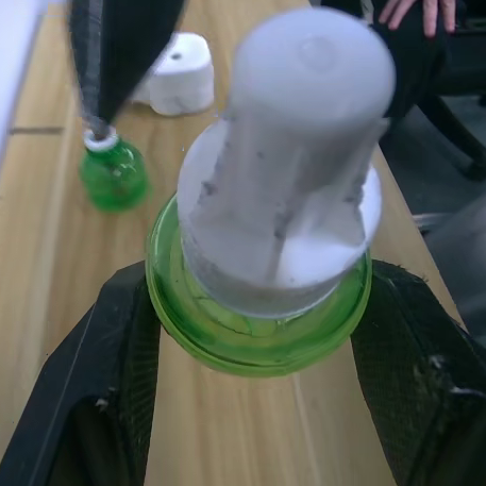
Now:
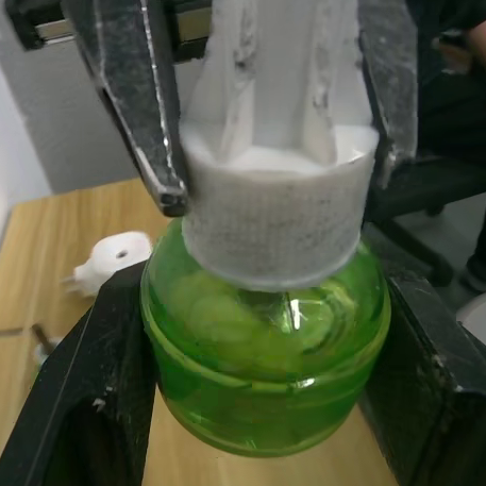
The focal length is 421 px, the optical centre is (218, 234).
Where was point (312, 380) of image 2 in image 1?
moved
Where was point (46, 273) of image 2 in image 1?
hidden
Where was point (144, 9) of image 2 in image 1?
moved
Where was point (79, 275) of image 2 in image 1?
hidden
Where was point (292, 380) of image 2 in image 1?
moved
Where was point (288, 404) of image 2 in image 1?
moved
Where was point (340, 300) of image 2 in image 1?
moved
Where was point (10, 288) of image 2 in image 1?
[47, 90]
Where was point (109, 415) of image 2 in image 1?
on the gripper
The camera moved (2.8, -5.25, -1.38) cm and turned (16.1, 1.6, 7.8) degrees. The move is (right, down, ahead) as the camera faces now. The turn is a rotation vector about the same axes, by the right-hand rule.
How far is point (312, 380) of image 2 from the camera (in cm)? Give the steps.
In image 1: it moved, so can't triangulate
Depth ≈ 6.0 cm
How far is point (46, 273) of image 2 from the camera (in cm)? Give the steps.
In image 1: hidden, so can't triangulate
Depth ≈ 41.7 cm
